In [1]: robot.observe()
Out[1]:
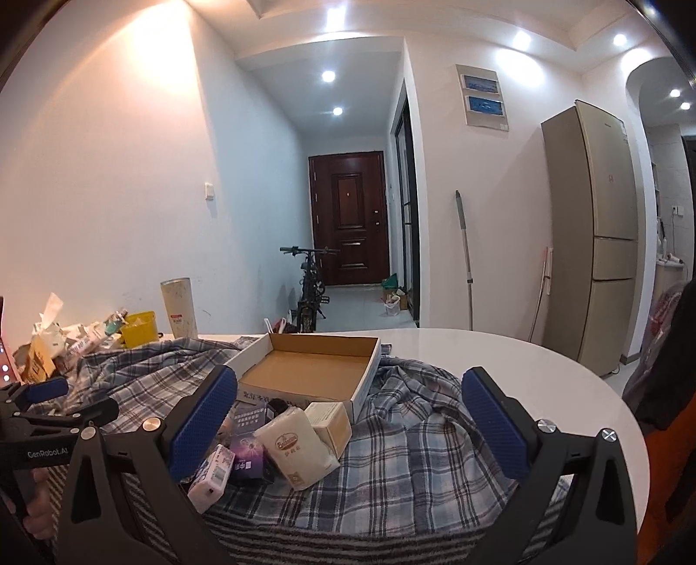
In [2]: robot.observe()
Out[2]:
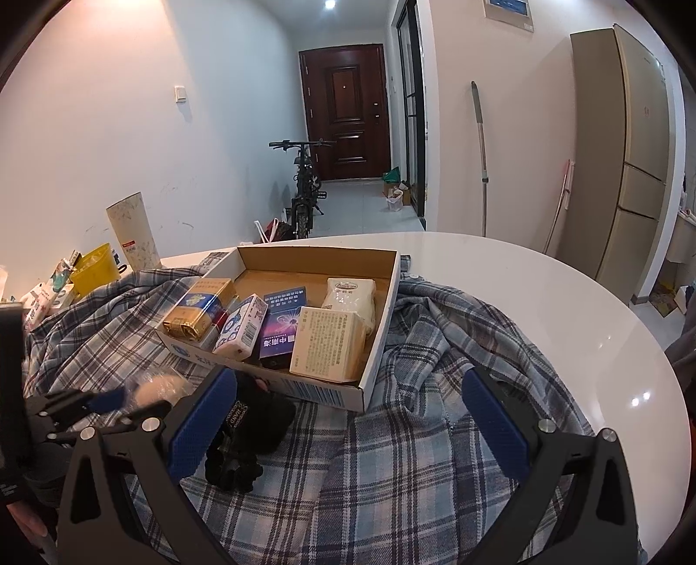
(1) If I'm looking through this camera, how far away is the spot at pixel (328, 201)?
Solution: ~305.8 cm
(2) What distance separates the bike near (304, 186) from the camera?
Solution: ~227.1 cm
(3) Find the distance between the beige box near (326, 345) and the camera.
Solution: ~18.5 cm
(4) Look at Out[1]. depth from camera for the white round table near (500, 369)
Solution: ~41.2 cm
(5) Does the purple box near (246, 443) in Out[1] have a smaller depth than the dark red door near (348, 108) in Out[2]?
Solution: yes
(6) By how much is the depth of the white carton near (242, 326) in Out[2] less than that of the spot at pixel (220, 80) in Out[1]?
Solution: 97.5 cm
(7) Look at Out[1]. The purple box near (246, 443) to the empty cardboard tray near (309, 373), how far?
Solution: ~21.3 cm
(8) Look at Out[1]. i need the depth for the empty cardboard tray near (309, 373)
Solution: ~44.6 cm
